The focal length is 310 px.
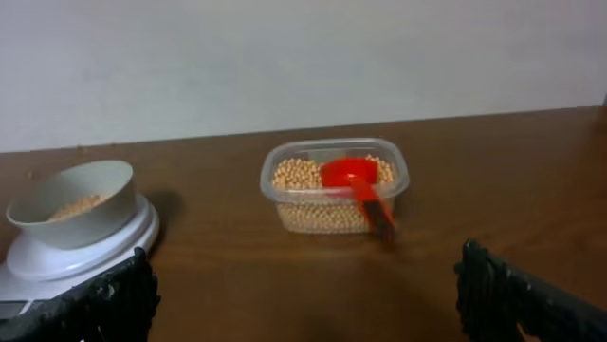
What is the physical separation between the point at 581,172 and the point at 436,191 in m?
0.191

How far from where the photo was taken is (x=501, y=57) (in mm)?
562

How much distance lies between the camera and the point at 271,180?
1.130 feet

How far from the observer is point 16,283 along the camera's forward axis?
30.5 cm

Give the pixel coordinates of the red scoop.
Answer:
(353, 176)

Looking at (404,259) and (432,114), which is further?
(432,114)

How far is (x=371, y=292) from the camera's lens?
11.11 inches

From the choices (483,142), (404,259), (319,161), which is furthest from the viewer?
(483,142)

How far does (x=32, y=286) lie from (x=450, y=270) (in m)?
0.406

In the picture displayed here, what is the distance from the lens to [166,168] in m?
0.534

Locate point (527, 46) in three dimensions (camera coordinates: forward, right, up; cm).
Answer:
(55.3, 41.3, 22.3)

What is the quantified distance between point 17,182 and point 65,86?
196 mm

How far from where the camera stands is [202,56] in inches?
22.05

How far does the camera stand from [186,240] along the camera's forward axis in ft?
1.208

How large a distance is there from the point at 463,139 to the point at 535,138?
10.7 centimetres

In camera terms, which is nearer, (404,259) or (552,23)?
(404,259)

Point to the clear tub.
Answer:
(313, 220)

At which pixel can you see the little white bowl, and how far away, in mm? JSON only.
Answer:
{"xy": [78, 228], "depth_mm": 295}

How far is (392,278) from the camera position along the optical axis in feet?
0.958

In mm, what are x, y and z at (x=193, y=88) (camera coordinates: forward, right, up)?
(589, -205, 154)
